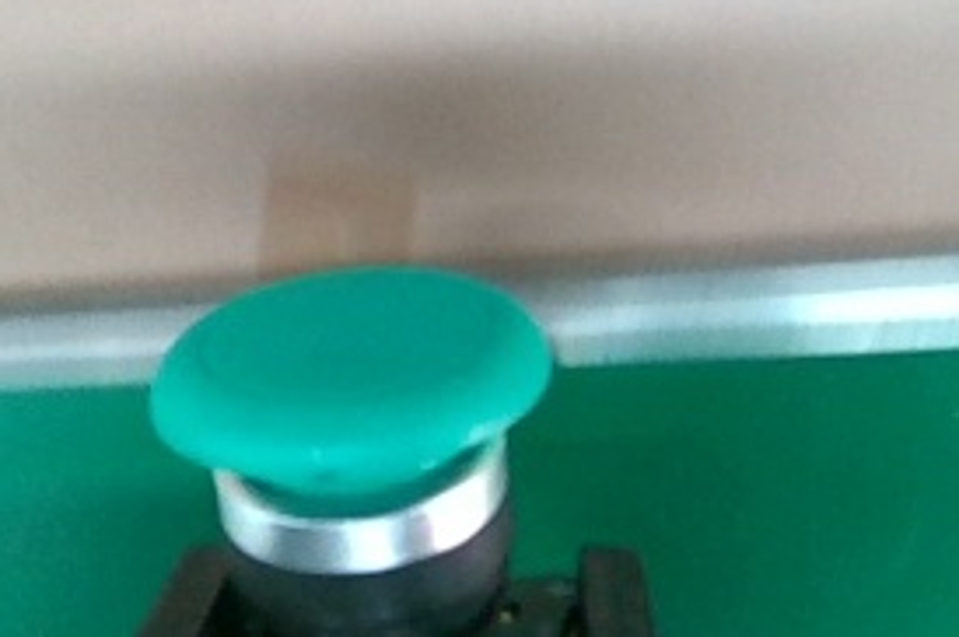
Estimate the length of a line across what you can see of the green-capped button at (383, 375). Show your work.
Physical size ~ 3.9 cm
Edges: (162, 435), (540, 334)
Size in the image = sqrt((540 - 162)**2 + (435 - 334)**2) = 391 px
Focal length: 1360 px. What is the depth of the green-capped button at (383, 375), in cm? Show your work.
Depth = focal length * physical size / size in the image = 1360 * 3.9 / 391 = 13.6 cm
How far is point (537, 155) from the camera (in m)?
0.26
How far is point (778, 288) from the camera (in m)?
0.21
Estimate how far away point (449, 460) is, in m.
0.13
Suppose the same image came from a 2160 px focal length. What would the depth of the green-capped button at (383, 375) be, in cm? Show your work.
Depth = focal length * physical size / size in the image = 2160 * 3.9 / 391 = 21.5 cm
